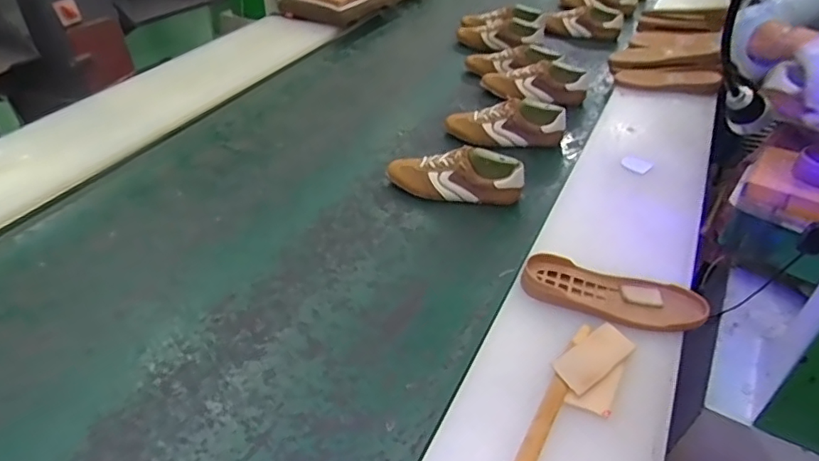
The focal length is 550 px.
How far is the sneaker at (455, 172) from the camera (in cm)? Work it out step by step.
Edges: (387, 168), (524, 178)
True span across the view ≈ 28.0 cm
Apparent span = √((524 - 387)² + (178 - 168)²) = 137 px
Depth = focal length · true span / apparent span = 550 · 28.0 / 137 = 112.4 cm
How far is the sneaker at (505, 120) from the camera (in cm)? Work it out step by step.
Edges: (445, 122), (566, 122)
True span across the view ≈ 28.1 cm
Apparent span = 566 - 445 = 121 px
Depth = focal length · true span / apparent span = 550 · 28.1 / 121 = 127.7 cm
